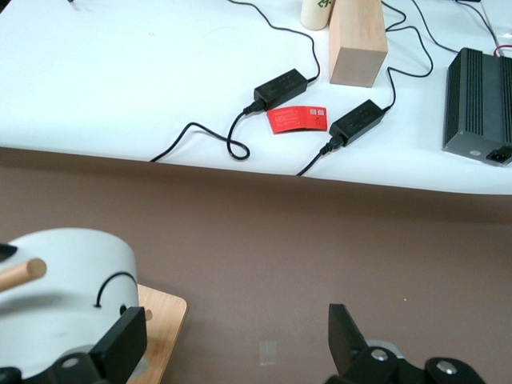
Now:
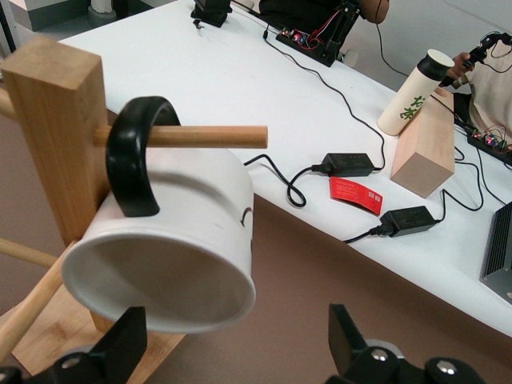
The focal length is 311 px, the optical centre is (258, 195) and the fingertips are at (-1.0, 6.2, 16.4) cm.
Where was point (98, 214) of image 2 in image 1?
out of view
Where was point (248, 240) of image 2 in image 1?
[112, 314]
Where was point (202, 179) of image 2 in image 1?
[38, 292]
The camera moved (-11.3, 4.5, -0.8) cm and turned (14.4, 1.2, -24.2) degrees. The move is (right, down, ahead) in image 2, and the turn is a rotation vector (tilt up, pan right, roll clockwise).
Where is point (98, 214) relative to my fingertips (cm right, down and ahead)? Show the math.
Match in image 1: out of view, so can't triangulate
Estimated depth: about 14.7 cm
Right of the camera = (x - centre x) * depth / focal length = (98 - 258) * 14.7 / 311 = -7.6 cm
Down from the camera = (y - centre y) * depth / focal length = (214 - 195) * 14.7 / 311 = 0.9 cm
Offset = (right, down, depth) - fingertips = (-7.6, 0.9, 14.7) - (-1.0, 6.2, 16.4) = (-6.6, -5.3, -1.7) cm
Between the fingers? no
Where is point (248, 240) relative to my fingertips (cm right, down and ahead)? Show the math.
Match in image 1: (112, 314)
Lens distortion: small
Without the rotation = (112, 314) rotated by (-14.4, -1.2, 24.2) degrees = (29, 329)
Shift in x = 29 - 248 = -219 px
Pixels from centre = 29 - 258 = -229 px
Depth = (focal length * move right - pixels from centre * move ahead) / shift = (311 * (-11.3) - (-229) * (-0.8)) / (-219) = (-3514.3 - 183.2) / (-219) = -3697.5 / (-219) = 16.9 cm
Right of the camera = (x - centre x) * depth / focal length = (248 - 258) * 16.9 / 311 = -0.5 cm
Down from the camera = (y - centre y) * depth / focal length = (240 - 195) * 16.9 / 311 = 2.4 cm
Offset = (right, down, depth) - fingertips = (-0.5, 2.4, 16.9) - (-1.0, 6.2, 16.4) = (0.5, -3.8, 0.5) cm
Between the fingers? no
